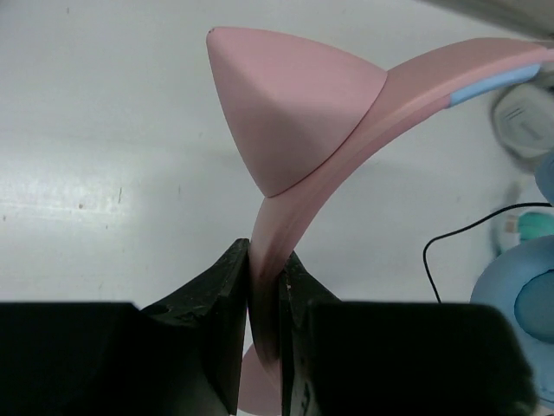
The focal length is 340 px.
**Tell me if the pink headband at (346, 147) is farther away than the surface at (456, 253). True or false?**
False

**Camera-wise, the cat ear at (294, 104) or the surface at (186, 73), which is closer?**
The cat ear at (294, 104)

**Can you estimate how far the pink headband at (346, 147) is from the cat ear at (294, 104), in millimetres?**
About 19 millimeters

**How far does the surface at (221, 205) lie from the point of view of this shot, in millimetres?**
About 425 millimeters

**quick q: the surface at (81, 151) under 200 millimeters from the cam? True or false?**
False

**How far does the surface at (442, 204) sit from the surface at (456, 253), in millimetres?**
About 88 millimeters

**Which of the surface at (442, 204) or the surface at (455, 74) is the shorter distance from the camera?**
The surface at (455, 74)

